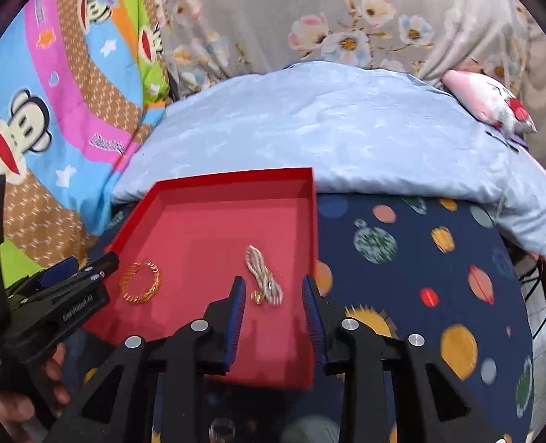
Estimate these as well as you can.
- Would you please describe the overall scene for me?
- A shallow red box holding a few pieces of jewellery sits on a dark blue cloth printed with colourful spots. Behind it is a pale blue cover with a floral fabric beyond, and a brightly coloured cartoon-print fabric hangs on the left. Black gripper fingers reach in from the bottom, and part of a hand is visible at the lower left.
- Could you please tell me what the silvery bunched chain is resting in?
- The silvery bunched chain is resting in the red open box.
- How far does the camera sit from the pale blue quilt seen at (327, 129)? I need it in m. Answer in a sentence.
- The pale blue quilt seen at (327, 129) sits about 0.394 metres away.
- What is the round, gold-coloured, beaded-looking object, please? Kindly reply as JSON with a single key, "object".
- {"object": "bracelet"}
